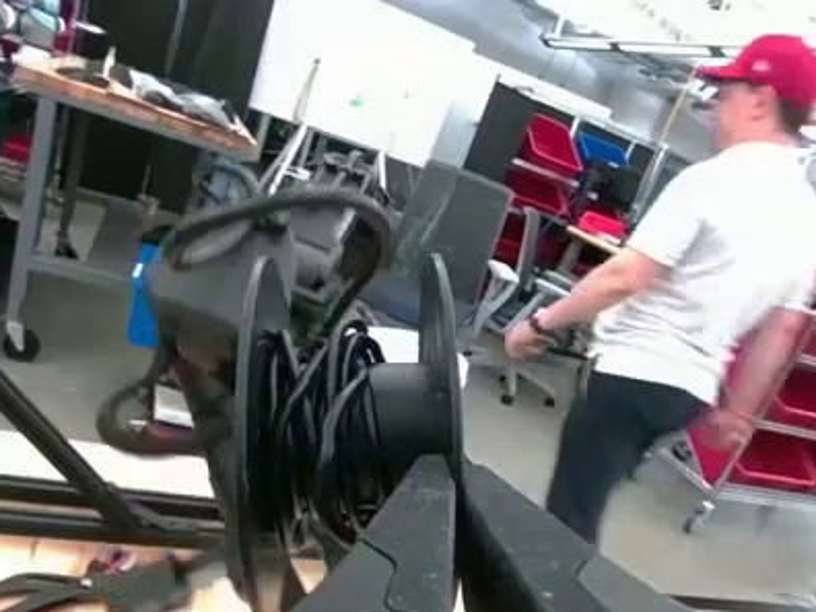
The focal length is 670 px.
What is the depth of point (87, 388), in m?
2.362
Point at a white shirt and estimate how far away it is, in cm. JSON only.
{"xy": [734, 233], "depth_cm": 159.3}
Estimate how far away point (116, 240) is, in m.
2.844
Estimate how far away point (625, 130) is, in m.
5.132
